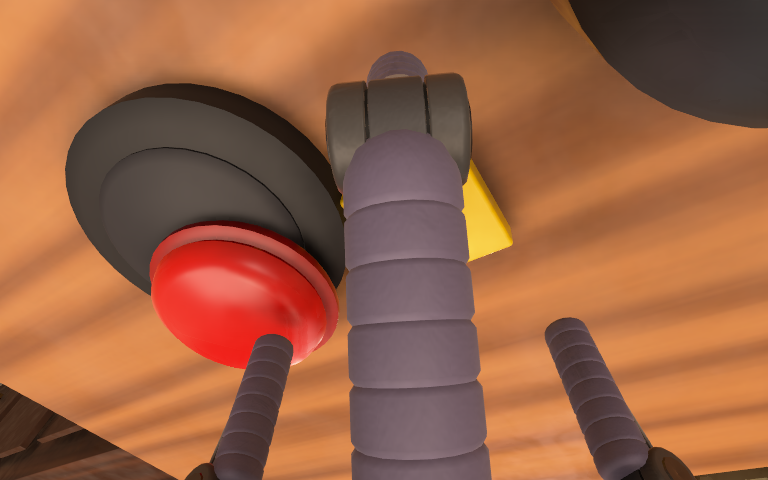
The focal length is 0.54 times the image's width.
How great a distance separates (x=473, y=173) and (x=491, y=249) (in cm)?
3.4

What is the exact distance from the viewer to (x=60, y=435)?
0.91 metres

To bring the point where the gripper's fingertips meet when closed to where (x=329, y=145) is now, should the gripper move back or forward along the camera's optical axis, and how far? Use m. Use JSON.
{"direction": "back", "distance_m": 0.085}

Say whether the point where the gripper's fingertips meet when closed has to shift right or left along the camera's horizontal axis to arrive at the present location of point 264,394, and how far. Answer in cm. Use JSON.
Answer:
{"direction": "left", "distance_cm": 4.5}

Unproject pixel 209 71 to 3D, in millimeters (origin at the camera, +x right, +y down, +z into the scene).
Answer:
(-61, -59, 148)

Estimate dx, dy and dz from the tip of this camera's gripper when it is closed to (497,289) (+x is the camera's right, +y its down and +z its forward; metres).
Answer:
(0.044, 0.013, 0.064)

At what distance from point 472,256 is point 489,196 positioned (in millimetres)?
26

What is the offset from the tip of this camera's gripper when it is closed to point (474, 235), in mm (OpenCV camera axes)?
(26, -12, 32)

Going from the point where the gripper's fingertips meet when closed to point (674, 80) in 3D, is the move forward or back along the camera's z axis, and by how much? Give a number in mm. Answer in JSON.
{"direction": "back", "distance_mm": 55}

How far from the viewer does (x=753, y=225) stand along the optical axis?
0.16 metres

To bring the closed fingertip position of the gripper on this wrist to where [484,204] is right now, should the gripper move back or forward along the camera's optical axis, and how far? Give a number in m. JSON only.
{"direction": "forward", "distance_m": 0.023}

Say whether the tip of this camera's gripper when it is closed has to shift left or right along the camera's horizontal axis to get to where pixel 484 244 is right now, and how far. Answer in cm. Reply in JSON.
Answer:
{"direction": "right", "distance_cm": 3.1}

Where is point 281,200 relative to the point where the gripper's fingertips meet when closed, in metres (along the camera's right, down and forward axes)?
(-0.046, -0.024, 0.025)

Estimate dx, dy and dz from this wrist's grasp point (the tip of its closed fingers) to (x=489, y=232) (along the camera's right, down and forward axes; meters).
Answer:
(0.032, -0.013, 0.030)

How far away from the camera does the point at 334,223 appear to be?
164 mm

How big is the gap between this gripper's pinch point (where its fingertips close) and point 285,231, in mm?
56

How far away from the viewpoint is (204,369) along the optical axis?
0.881 ft

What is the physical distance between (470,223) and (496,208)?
11mm

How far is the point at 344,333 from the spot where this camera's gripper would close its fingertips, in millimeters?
110

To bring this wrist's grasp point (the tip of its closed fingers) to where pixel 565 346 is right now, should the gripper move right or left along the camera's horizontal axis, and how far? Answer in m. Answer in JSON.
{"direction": "right", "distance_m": 0.048}
